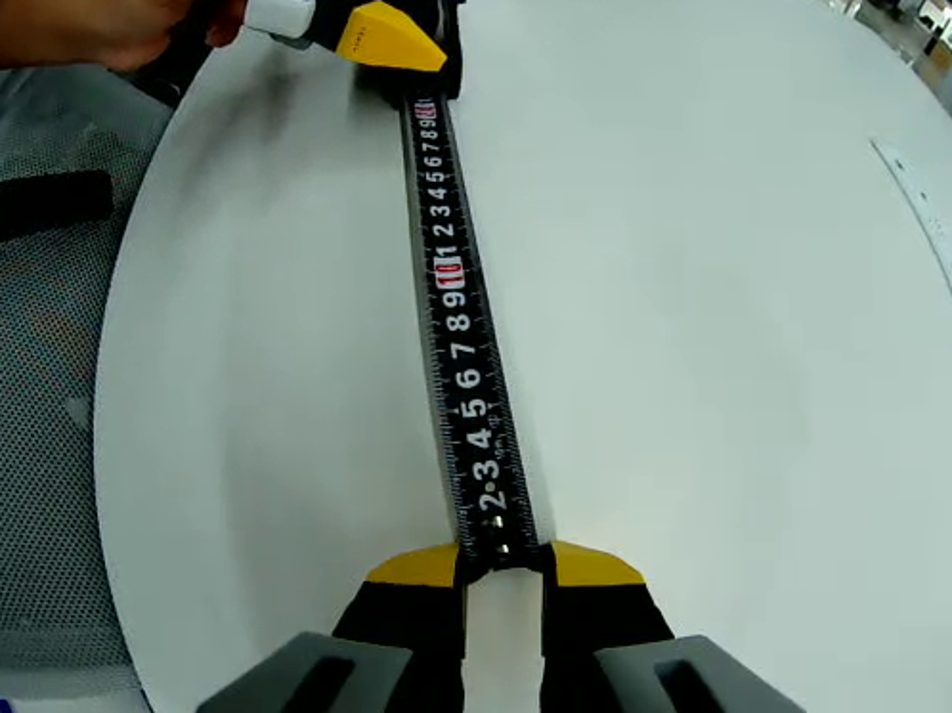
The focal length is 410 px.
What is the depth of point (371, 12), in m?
0.13
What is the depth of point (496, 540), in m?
0.11
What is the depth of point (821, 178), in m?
0.18
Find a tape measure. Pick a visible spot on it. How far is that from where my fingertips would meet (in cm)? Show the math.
Where the fingertips would meet: pixel (517, 528), depth ≈ 12.5 cm
Tape measure: pixel (476, 440), depth ≈ 11.8 cm
Forward = object depth − fingertip depth = 11.8 − 12.5 = -0.7 cm
Right of the fingertips ≈ -1.3 cm
Down from the fingertips ≈ -3.3 cm
Distance = √(forward² + right² + down²) = √((-0.7)² + (-1.3)² + (-3.3)²) = 3.6 cm
